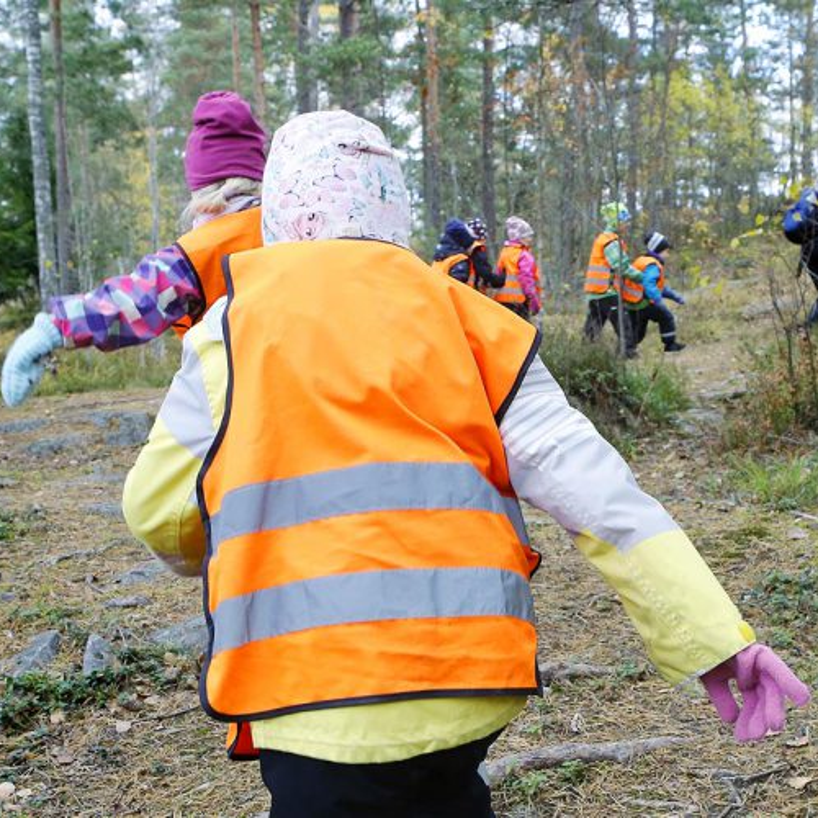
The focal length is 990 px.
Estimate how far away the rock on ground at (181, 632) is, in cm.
408.6
